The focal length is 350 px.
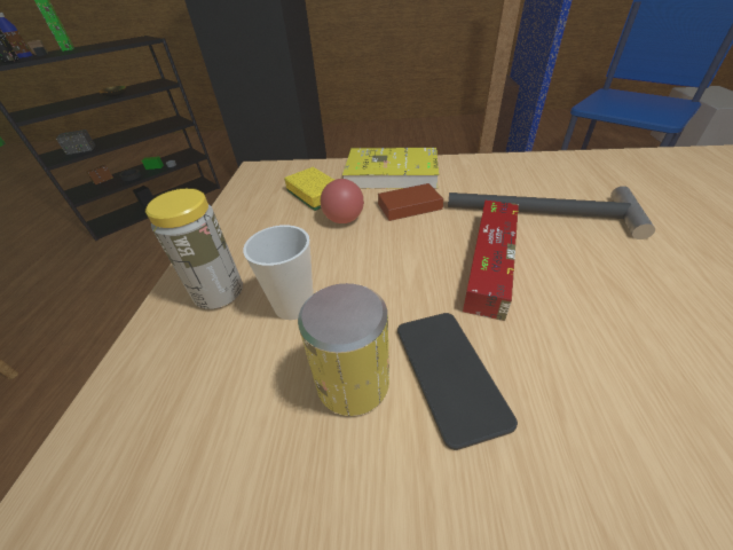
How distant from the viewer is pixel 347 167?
0.665 metres

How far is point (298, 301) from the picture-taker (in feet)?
1.326

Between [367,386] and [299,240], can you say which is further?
[299,240]

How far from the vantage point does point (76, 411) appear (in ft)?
1.149

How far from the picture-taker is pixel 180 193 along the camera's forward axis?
1.265ft

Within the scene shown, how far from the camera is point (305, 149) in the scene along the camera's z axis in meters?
1.901

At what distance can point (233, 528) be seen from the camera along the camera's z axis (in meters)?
0.270

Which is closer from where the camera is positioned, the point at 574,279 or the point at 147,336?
the point at 147,336

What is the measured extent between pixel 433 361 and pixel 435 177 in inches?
15.05

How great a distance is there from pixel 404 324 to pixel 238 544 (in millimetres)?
244

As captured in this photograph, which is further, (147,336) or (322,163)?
(322,163)

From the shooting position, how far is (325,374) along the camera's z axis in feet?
0.933

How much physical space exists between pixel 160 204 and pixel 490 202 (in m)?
0.439

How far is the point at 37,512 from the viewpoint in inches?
11.24

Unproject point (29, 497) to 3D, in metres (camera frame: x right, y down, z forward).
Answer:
(-0.285, 0.189, 0.294)

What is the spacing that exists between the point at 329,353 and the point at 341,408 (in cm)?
8.6

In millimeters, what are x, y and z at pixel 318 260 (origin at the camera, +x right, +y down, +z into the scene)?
(-69, -21, 506)

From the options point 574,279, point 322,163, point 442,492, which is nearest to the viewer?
point 442,492

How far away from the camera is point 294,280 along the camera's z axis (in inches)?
14.86

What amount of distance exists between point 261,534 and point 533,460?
0.227 m

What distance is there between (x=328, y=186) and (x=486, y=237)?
0.809 ft

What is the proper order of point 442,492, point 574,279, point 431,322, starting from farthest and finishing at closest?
point 574,279, point 431,322, point 442,492

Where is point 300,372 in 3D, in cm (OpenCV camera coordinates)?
(-7.0, 10.4, 36.9)
